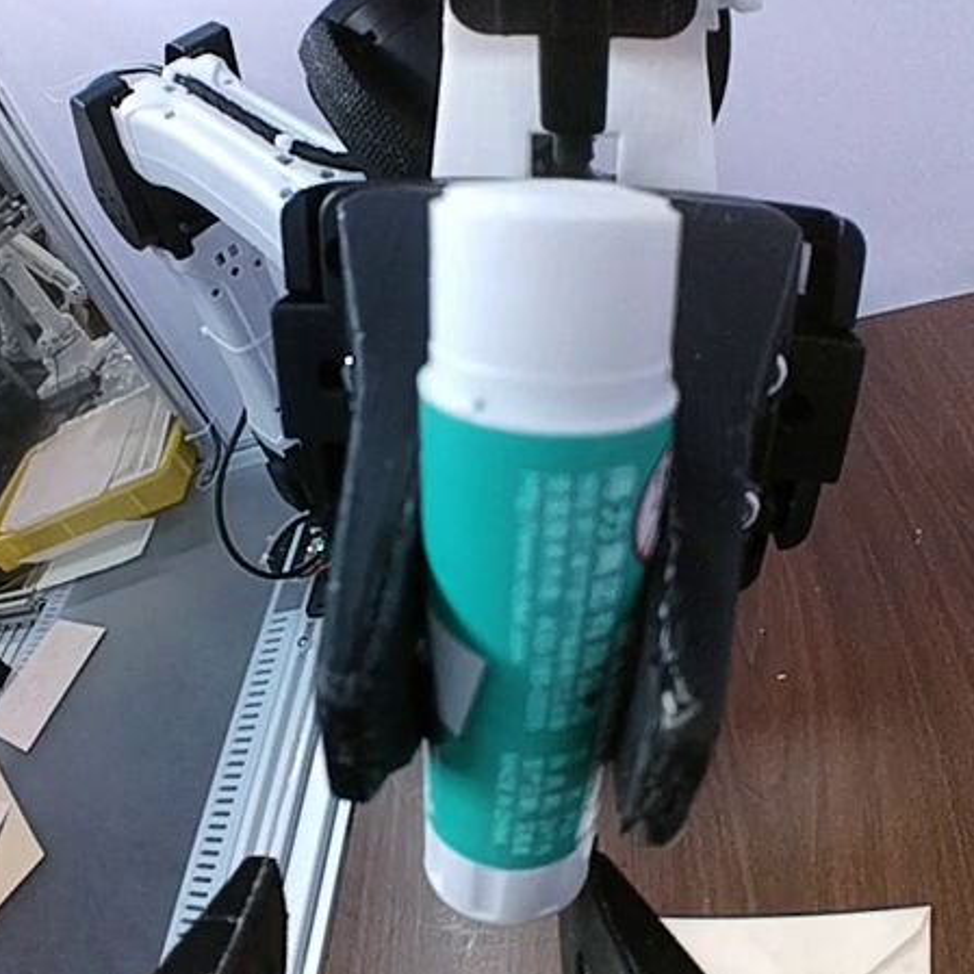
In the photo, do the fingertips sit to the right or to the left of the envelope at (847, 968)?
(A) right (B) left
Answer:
B
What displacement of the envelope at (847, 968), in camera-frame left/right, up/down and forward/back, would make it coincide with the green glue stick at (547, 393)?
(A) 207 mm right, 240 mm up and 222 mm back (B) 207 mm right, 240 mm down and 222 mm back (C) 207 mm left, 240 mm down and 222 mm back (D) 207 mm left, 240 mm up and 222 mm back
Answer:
D
